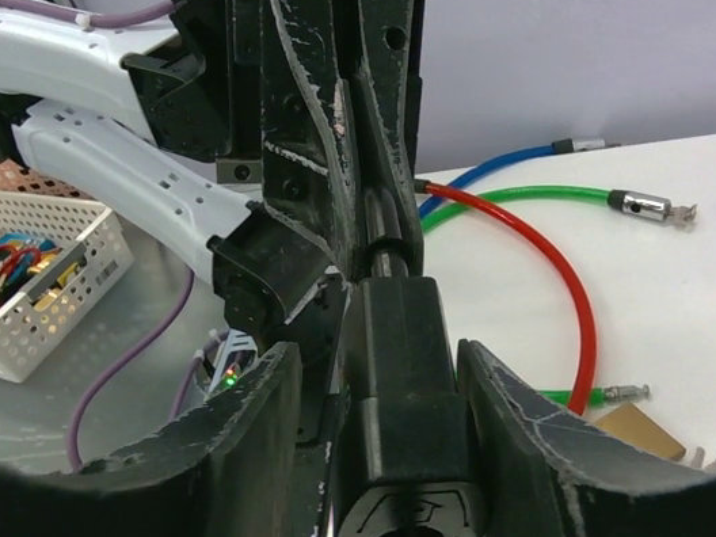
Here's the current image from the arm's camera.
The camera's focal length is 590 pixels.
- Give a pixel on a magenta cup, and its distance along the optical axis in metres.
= Not in frame
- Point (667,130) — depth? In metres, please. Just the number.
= 0.689
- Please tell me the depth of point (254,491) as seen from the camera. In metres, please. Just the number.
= 0.092
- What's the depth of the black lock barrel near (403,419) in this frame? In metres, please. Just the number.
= 0.101
